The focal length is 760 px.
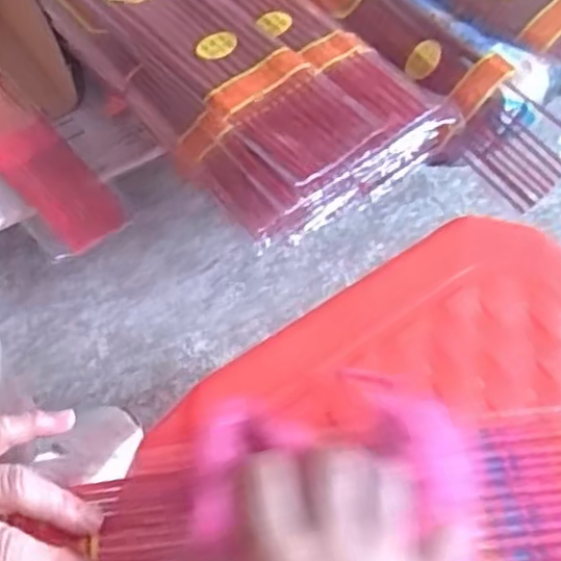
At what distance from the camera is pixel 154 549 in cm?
37.1

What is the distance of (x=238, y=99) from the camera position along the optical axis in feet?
2.483

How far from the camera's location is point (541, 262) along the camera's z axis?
49.0 centimetres

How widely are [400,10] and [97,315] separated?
1.718ft

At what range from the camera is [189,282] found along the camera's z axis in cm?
97.1

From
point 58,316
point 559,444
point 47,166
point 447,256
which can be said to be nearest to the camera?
point 559,444

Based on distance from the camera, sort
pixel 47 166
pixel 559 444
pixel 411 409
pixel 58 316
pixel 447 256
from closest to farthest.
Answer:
pixel 411 409 → pixel 559 444 → pixel 447 256 → pixel 47 166 → pixel 58 316

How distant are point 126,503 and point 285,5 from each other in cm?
64.6

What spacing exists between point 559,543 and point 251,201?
420 mm

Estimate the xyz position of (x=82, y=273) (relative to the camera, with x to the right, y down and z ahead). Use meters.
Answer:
(-0.252, -0.009, 0.949)

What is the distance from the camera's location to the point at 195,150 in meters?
0.752

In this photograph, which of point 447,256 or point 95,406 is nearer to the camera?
point 447,256

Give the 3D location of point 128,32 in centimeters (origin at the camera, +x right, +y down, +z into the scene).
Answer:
(-17.0, -27.8, 81.6)

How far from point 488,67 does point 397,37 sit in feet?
0.394

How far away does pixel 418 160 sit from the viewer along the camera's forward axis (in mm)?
871

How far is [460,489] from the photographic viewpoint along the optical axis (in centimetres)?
36.7

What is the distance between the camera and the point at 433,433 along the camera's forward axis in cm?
37.7

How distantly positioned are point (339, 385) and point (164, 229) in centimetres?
62.1

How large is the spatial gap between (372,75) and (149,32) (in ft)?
0.815

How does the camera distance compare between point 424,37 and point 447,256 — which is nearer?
point 447,256

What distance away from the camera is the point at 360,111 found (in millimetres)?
787

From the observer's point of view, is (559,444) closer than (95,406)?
Yes

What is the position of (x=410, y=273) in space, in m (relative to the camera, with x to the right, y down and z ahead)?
(0.078, -0.006, 0.477)
